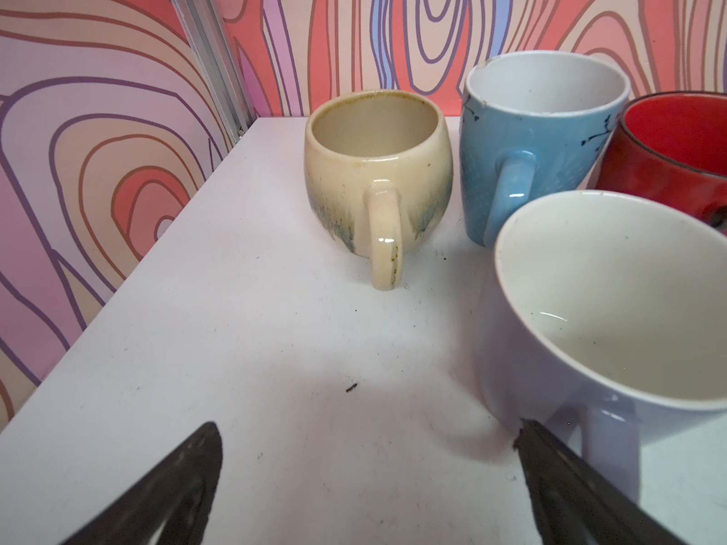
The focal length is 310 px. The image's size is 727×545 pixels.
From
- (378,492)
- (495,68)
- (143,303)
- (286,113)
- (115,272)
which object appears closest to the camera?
(378,492)

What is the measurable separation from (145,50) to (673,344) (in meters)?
0.474

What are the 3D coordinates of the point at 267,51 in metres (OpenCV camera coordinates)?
(-0.125, -0.270, 0.396)

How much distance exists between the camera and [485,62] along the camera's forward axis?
18.4 centimetres

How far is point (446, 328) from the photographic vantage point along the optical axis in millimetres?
195

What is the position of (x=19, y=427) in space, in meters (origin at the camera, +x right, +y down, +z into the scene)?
(-0.205, 0.086, 0.188)

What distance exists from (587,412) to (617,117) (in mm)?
140

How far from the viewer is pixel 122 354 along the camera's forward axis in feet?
0.692

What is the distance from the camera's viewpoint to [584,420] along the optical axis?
0.089 metres

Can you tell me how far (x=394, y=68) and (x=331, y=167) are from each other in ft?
0.931

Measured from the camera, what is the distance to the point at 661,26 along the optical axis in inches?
11.86

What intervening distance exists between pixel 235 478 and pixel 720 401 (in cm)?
19.0

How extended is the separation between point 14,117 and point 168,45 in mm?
180

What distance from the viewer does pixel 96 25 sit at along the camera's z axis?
0.900 feet

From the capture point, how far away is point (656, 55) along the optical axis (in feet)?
1.039

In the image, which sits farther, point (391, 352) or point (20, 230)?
point (20, 230)

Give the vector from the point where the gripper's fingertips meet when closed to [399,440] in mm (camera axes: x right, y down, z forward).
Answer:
(18, 32, 65)

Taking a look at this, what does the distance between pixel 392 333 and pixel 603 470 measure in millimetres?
125

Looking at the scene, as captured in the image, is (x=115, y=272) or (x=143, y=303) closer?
(x=143, y=303)

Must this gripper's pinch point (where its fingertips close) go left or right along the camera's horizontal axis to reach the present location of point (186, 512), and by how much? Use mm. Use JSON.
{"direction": "left", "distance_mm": 48}

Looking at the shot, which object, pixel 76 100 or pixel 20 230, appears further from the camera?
pixel 76 100

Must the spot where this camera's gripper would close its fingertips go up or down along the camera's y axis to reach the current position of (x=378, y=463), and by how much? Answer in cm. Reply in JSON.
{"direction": "down", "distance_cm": 4.0}

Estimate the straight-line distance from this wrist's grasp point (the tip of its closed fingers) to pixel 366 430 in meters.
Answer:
0.076

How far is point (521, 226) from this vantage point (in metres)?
0.131

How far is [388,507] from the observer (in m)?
0.144

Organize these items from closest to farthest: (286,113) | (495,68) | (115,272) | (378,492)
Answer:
(378,492) < (495,68) < (115,272) < (286,113)

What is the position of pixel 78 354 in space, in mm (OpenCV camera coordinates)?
(-196, 52, 215)
